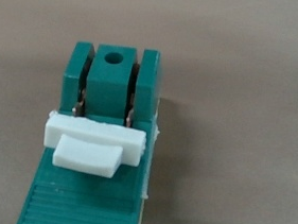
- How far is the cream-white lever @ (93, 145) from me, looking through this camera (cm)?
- ~15 cm.
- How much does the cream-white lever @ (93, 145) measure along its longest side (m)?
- ~0.04 m.
